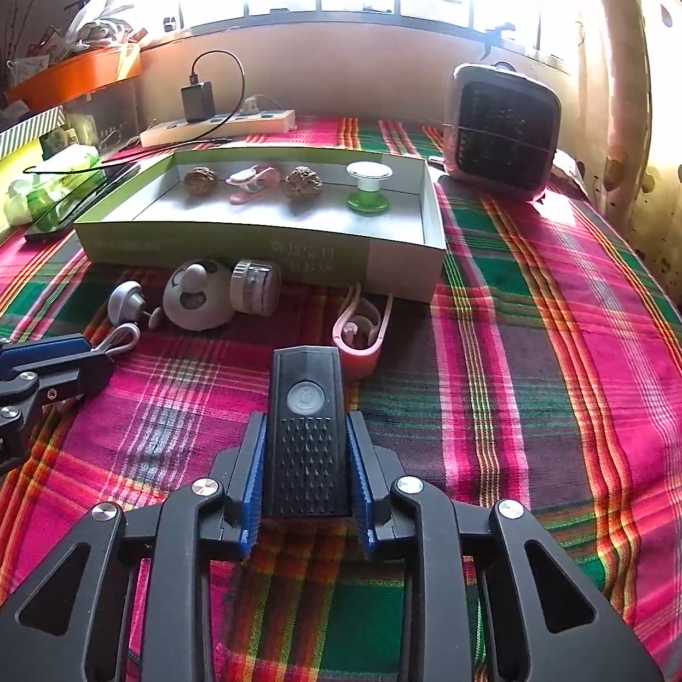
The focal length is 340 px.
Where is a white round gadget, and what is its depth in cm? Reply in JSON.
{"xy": [254, 290], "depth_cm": 15.4}
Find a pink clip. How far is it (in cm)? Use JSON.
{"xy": [358, 332], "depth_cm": 14.6}
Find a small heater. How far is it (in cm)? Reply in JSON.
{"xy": [501, 117], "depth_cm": 21.9}
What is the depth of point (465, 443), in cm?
12.1
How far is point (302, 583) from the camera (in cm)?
8.9
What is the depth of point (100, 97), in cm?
41.7
